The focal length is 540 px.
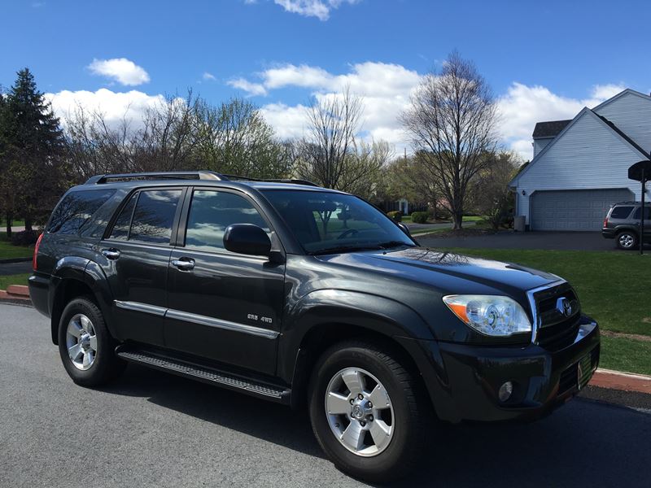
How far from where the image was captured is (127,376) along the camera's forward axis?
540cm

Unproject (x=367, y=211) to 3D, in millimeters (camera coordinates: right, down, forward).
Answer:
(373, -286, 4793)

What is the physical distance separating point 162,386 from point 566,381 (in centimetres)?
357

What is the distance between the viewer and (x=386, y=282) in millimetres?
3223

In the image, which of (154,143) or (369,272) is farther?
(154,143)

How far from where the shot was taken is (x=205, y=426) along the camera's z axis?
13.5ft

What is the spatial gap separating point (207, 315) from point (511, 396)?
2.19 m

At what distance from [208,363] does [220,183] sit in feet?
4.63

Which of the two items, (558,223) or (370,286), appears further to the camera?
(558,223)

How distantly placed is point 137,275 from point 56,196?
20499 millimetres

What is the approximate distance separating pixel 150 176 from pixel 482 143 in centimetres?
2855

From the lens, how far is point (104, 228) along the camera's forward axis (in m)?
5.02

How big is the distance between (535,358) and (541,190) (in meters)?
30.7

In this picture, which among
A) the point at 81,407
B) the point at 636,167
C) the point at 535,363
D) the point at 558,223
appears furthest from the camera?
the point at 558,223

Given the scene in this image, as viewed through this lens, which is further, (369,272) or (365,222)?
(365,222)

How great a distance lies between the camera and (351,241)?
407cm

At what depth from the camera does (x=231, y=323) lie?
386 centimetres

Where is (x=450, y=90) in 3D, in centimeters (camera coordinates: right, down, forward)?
(710, -872, 3061)

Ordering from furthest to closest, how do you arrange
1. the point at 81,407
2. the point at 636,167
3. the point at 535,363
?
the point at 636,167 > the point at 81,407 > the point at 535,363

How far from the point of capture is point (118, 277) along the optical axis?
4.66 meters

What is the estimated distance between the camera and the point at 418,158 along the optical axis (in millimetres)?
32688

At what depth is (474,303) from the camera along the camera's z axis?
10.00ft

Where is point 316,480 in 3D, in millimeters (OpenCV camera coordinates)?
(-52, 1438, 3275)
